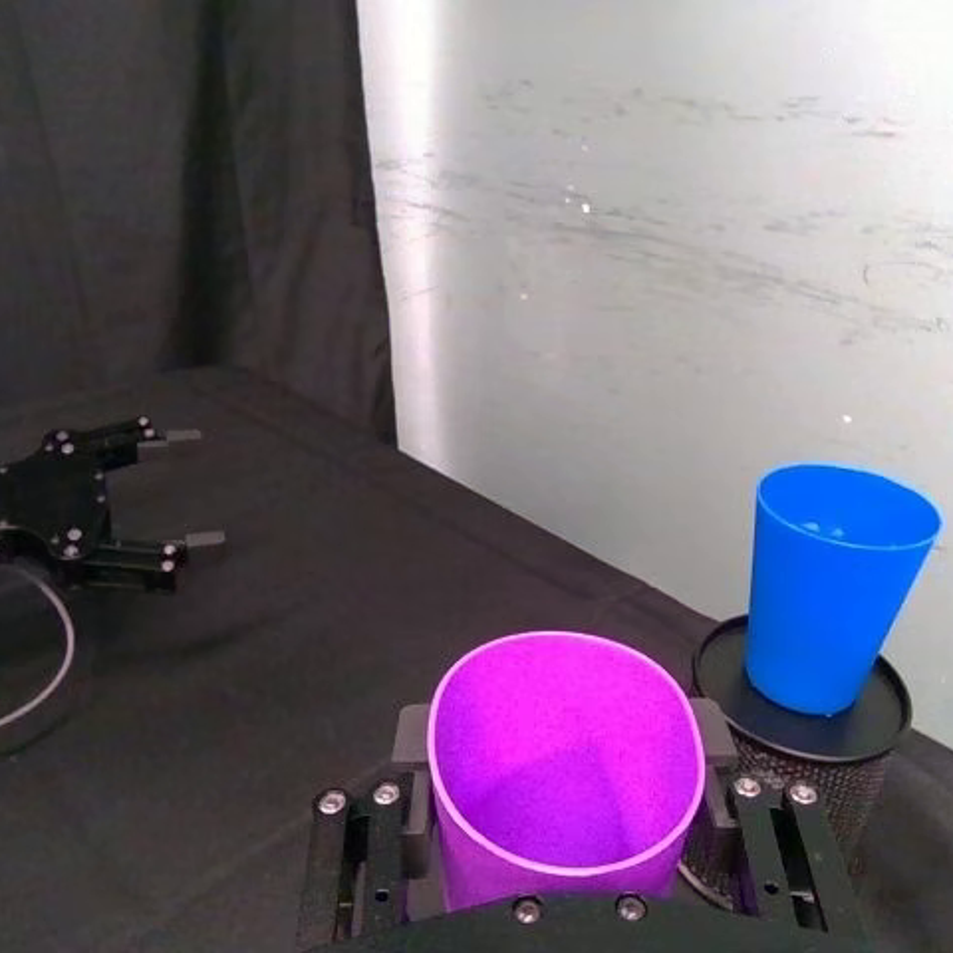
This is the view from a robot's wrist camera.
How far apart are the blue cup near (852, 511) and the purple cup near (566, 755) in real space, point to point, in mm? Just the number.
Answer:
192
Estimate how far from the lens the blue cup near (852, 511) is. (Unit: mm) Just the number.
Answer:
308
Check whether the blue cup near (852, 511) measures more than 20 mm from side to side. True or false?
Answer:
True.
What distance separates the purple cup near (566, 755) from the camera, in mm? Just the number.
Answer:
169
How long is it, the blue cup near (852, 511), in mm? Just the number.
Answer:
95
